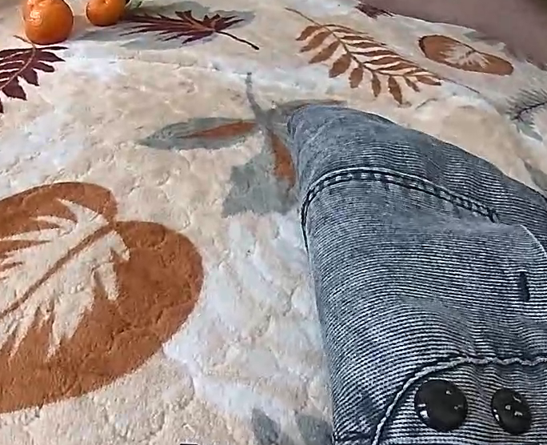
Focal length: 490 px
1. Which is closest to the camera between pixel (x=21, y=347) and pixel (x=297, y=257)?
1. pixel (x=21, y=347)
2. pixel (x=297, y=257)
1
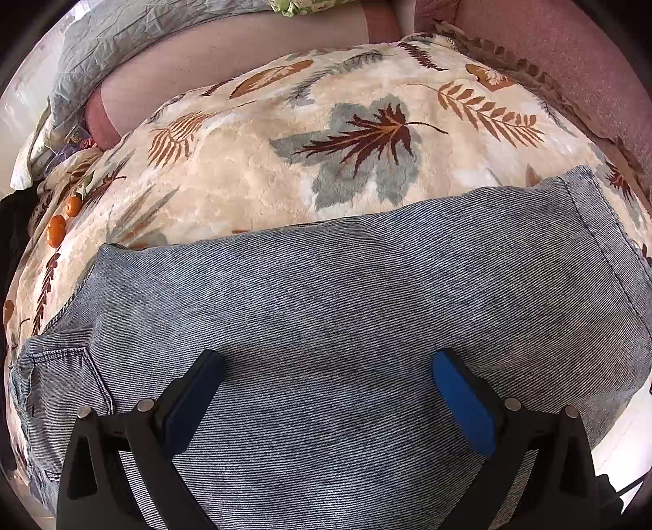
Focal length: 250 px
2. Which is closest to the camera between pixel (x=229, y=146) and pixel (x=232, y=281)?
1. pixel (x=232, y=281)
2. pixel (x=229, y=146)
1
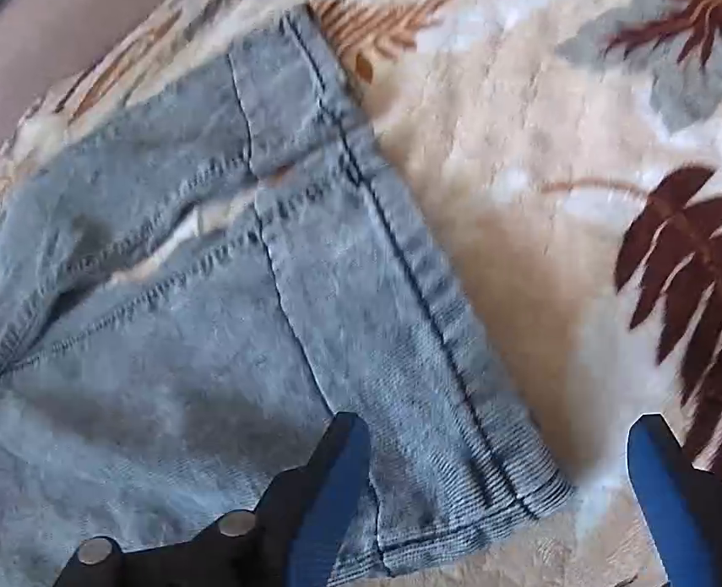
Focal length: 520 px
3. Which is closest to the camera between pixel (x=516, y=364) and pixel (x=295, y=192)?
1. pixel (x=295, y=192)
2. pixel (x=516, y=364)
2
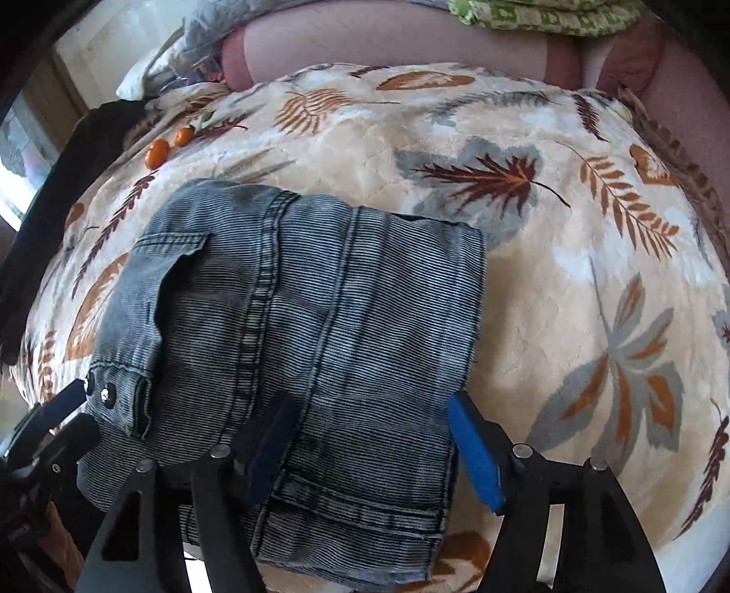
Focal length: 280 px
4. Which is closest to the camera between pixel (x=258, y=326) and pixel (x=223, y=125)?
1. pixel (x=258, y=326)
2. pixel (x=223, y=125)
1
